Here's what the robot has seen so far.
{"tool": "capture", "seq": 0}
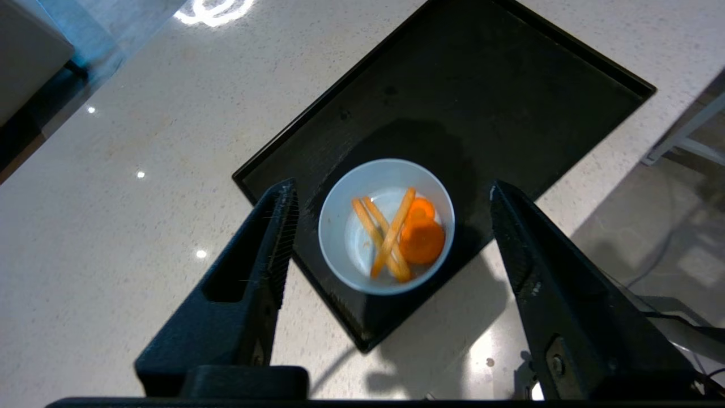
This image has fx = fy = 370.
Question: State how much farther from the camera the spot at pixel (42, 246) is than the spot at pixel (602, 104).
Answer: Looks like 0.110 m.

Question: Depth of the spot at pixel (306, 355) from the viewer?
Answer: Roughly 0.363 m from the viewpoint.

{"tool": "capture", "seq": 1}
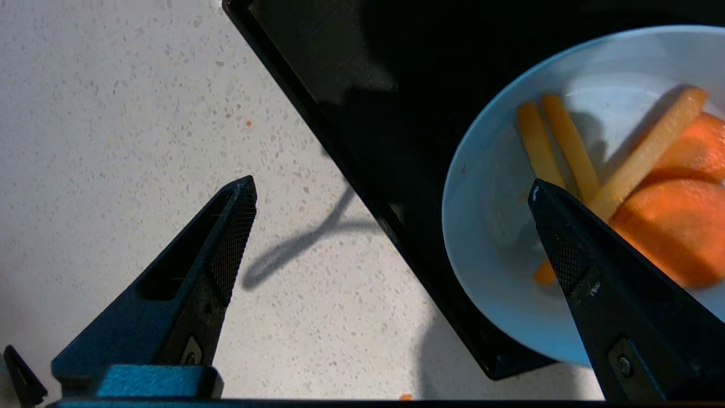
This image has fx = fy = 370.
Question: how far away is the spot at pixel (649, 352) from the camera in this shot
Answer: The spot at pixel (649, 352) sits about 0.069 m away.

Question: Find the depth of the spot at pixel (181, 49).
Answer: Roughly 0.229 m from the viewpoint.

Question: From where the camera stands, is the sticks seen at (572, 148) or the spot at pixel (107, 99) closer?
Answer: the sticks seen at (572, 148)

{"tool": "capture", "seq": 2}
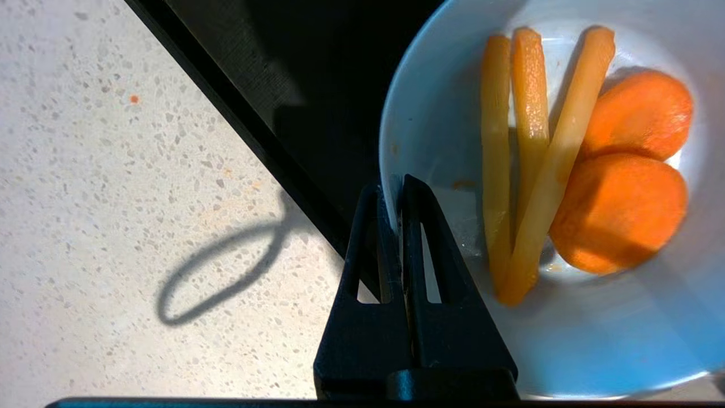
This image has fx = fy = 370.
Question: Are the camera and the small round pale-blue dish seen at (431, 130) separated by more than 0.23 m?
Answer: No

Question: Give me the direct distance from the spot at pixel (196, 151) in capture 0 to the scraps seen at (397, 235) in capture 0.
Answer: Best guess: 0.289 m.

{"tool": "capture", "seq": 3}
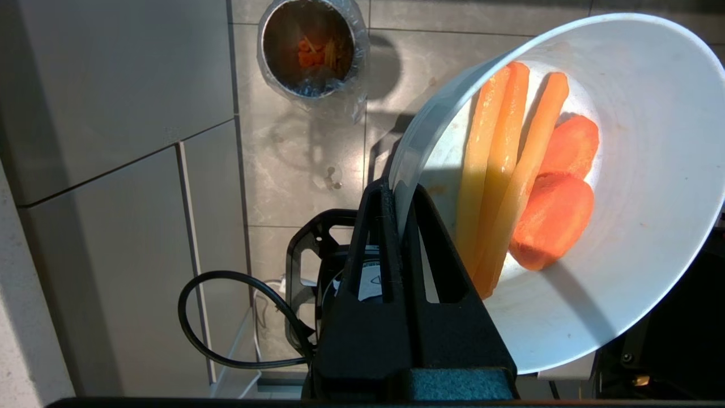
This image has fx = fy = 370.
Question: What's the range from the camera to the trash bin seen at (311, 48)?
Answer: 0.961 m from the camera.

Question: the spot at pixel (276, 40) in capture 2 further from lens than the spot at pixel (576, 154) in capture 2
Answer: Yes

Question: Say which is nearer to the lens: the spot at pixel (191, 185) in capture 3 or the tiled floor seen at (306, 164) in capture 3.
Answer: The spot at pixel (191, 185) in capture 3 is closer.

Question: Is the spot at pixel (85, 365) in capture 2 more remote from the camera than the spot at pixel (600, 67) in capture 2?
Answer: Yes

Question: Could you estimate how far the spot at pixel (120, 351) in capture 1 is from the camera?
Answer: Approximately 0.063 m.

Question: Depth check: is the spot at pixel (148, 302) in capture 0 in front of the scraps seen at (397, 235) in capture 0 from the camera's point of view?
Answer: No

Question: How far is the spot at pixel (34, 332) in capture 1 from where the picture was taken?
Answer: Estimated at 0.410 m.

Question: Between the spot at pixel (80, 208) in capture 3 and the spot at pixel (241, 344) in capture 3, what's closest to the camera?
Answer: That's the spot at pixel (80, 208) in capture 3.

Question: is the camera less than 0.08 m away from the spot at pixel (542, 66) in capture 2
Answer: No

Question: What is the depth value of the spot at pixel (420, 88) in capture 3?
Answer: The spot at pixel (420, 88) in capture 3 sits about 1.047 m away.

